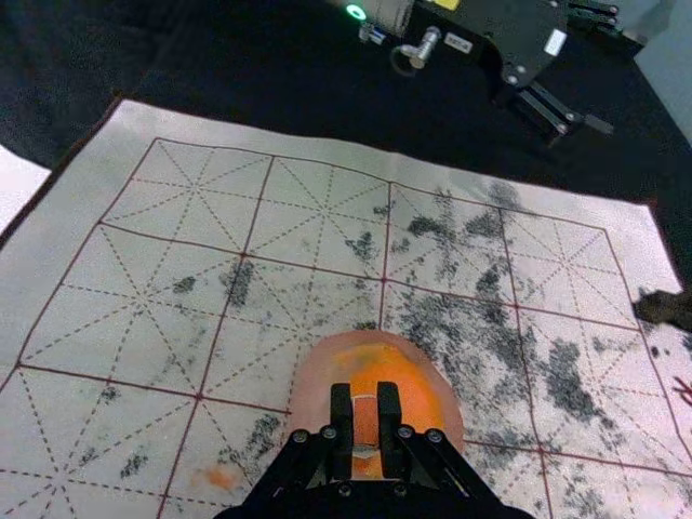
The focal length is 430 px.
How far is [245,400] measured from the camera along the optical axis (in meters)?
0.237

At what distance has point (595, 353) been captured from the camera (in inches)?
11.57

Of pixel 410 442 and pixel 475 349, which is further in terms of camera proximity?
pixel 475 349

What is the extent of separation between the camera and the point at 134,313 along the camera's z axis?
0.836 feet

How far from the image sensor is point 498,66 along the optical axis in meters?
0.267

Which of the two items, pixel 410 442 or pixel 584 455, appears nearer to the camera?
pixel 410 442

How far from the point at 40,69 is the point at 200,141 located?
63.1 cm

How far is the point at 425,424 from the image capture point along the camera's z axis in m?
0.229

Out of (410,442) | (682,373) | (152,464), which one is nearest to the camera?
(410,442)

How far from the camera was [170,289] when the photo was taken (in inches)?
10.55

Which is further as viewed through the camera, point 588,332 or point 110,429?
point 588,332

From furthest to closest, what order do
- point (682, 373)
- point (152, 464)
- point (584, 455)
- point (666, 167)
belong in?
point (666, 167)
point (682, 373)
point (584, 455)
point (152, 464)

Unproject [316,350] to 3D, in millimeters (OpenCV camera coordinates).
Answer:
(-16, 53, 250)

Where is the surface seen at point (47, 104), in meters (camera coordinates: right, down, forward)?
(-0.547, -0.287, 0.779)

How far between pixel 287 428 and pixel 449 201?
0.225 meters

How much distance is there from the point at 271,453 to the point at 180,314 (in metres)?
0.100

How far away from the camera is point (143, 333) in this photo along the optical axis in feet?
0.815

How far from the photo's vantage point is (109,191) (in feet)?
1.003

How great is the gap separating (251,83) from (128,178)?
0.530 ft

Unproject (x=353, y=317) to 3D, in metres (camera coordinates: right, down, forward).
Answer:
(0.006, 0.038, 0.279)

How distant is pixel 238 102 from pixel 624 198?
0.375 meters

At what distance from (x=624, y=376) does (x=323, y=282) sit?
0.214m

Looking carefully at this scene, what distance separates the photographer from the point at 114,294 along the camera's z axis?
0.852ft
